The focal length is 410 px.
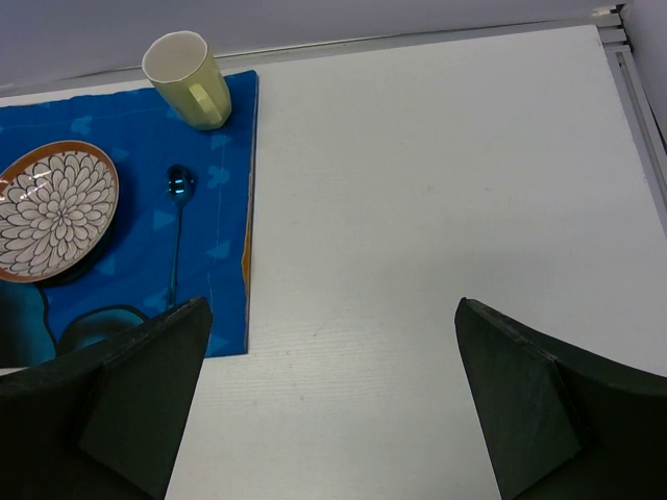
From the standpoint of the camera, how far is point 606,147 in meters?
0.486

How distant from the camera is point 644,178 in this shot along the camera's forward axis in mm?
465

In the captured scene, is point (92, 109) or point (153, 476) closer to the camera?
point (153, 476)

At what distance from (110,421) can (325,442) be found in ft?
1.215

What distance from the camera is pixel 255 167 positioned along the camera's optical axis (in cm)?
54.8

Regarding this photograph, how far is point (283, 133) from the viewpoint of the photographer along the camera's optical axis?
0.562m

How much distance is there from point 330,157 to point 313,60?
172 mm

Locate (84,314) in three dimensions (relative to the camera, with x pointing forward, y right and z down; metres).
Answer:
(0.500, -0.301, 0.081)

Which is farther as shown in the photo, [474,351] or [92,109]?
[92,109]

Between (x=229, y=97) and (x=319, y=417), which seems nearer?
(x=319, y=417)

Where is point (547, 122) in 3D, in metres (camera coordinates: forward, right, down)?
(0.509, 0.273, -0.158)

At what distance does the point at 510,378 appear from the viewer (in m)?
0.101

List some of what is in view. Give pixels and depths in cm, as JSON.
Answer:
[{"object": "cup", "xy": [188, 78], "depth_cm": 47.5}, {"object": "mat", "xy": [136, 271], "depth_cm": 51.5}]

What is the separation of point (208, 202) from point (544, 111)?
44.5cm

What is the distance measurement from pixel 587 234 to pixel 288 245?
340mm

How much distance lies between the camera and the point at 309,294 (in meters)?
0.474

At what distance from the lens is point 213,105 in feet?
1.691

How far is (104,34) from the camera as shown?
1.983 ft
